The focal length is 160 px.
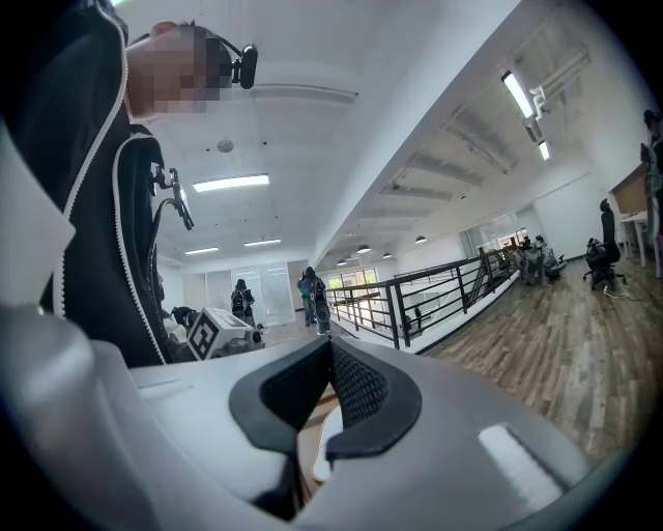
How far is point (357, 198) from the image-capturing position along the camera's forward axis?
6.707ft

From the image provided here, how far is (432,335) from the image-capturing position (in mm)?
1834

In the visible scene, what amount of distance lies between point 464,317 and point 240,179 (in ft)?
13.188

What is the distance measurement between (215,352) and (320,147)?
3267mm

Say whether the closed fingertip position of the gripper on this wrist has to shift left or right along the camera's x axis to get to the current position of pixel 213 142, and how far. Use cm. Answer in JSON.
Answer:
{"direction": "left", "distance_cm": 194.1}

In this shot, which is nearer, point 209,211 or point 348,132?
point 348,132

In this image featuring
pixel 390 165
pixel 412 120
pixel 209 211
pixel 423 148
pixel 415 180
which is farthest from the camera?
pixel 415 180

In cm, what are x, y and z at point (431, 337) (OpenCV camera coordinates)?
(132.8, 106.6, 178.9)

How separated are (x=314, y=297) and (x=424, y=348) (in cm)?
231.5

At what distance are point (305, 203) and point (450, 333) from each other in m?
4.452

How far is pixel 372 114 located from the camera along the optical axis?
54.47 inches

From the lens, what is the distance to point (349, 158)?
2109 mm

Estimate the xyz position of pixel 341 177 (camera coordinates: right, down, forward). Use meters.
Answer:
(0.142, -1.383, 2.516)

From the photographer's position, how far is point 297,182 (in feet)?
11.241

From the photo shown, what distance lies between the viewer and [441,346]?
159.5 cm

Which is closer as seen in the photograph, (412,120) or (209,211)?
(412,120)

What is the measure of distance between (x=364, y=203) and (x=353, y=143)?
881 mm

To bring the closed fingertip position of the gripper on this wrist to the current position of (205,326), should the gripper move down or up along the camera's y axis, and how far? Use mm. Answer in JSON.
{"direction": "down", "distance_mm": 40}

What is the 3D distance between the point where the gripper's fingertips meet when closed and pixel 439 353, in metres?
2.137

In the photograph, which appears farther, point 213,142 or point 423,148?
point 423,148

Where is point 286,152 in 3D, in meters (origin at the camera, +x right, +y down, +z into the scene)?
(-0.867, -1.966, 2.542)

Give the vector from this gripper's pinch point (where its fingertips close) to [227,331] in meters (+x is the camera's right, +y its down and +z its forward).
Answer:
(-0.133, 0.044, 0.068)

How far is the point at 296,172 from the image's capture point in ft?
10.245

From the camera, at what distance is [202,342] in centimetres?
16.2

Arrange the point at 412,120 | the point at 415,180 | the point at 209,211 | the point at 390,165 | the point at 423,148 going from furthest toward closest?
1. the point at 415,180
2. the point at 209,211
3. the point at 423,148
4. the point at 390,165
5. the point at 412,120

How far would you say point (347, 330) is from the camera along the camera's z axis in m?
3.158

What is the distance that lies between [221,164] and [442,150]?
4.751m
